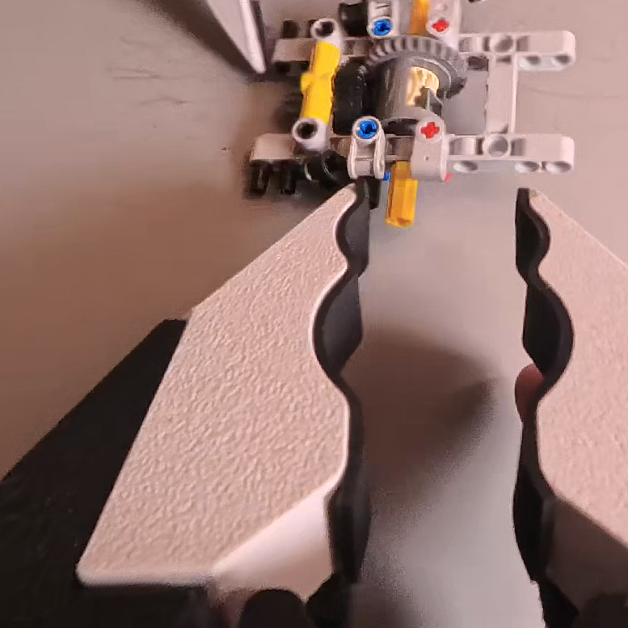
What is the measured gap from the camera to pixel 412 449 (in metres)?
0.16

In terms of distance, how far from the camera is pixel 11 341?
0.18 meters

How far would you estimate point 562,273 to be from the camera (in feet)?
0.32

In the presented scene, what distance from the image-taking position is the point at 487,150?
6.08 inches

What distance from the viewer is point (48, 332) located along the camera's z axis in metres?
0.18

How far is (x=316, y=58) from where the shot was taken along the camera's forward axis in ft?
0.56

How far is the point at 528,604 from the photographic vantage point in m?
0.15

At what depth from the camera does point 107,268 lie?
185mm

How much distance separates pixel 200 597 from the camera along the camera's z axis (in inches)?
2.67
